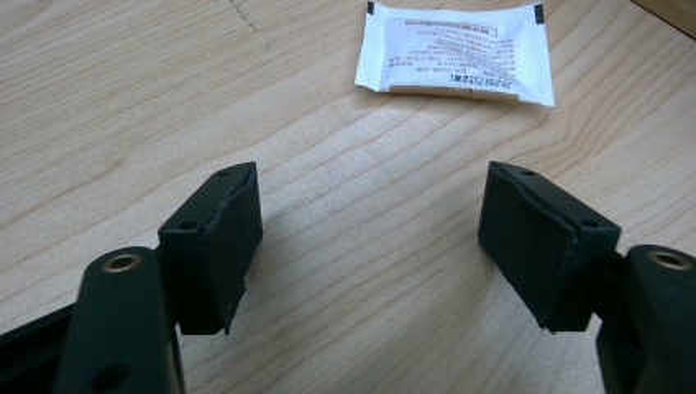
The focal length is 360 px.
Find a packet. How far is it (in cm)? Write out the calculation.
Pixel: (444, 53)
Edge pixels: (363, 39), (546, 55)
Apparent span = √((546 - 363)² + (55 - 39)²) = 184 px
True span ≈ 6.6 cm
Distance = focal length × true span / apparent span = 360 × 6.6 / 184 = 12.9 cm
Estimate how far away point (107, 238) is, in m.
0.102
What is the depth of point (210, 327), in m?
0.070
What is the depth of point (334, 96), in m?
0.126
